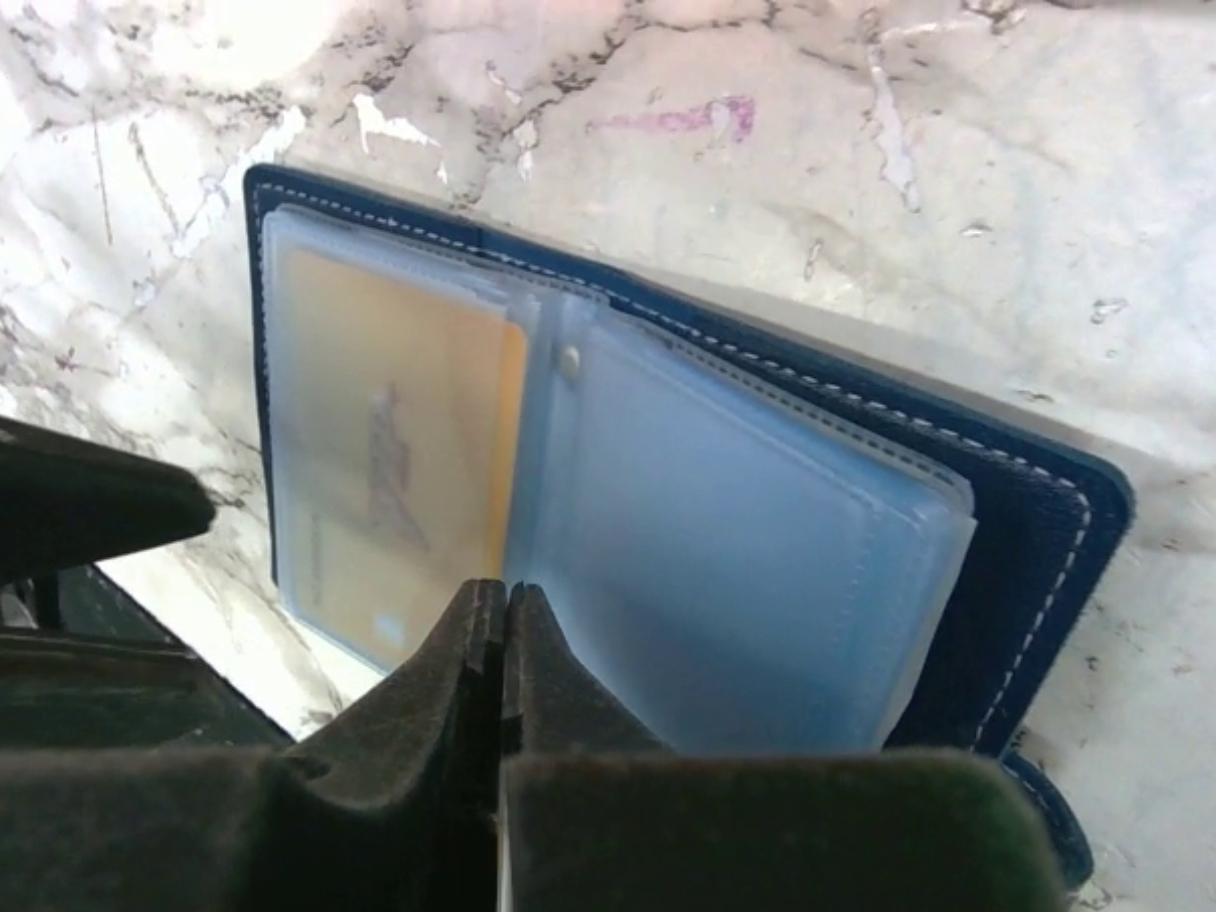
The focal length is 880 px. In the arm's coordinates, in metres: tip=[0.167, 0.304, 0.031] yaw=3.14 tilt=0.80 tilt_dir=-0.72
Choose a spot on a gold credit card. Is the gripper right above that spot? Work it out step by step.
Gold credit card: pixel (401, 393)
Where the gripper would land: (572, 560)
Offset right in the picture ≈ -0.029 m
Offset up in the picture ≈ 0.030 m
Picture right, in the arm's axes = (cos(yaw), sin(yaw)) = (cos(3.14), sin(3.14)) = (-1.000, 0.002)
Picture up, in the arm's axes = (-sin(yaw), cos(yaw)) = (-0.002, -1.000)
Move = offset right * picture right + offset up * picture up = -0.029 * (-1.000, 0.002) + 0.030 * (-0.002, -1.000) = (0.029, -0.030) m
Goal = tip + move = (0.167, 0.304) + (0.029, -0.030) = (0.196, 0.274) m
Length of the move = sqrt(0.029^2 + (-0.030)^2) = 0.042 m
Lined up (within 0.02 m)? 0.042 >= 0.02, so no
